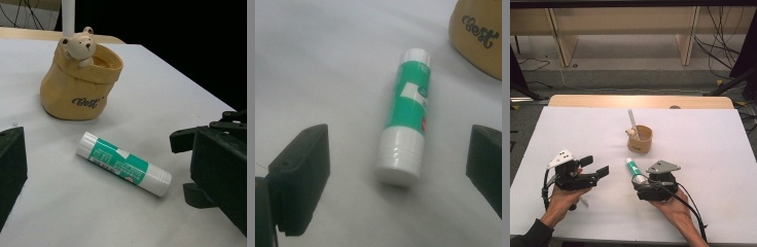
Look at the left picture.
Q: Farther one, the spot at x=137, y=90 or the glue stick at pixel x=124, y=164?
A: The spot at x=137, y=90
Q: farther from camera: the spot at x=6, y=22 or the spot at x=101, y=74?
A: The spot at x=6, y=22
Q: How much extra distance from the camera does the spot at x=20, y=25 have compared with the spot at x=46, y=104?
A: 1604 mm
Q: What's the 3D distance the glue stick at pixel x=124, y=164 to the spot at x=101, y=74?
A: 95 mm
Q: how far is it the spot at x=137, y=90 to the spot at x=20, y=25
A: 1892 mm
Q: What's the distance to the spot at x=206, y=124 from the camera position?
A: 423 mm
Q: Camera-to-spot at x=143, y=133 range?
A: 315 mm
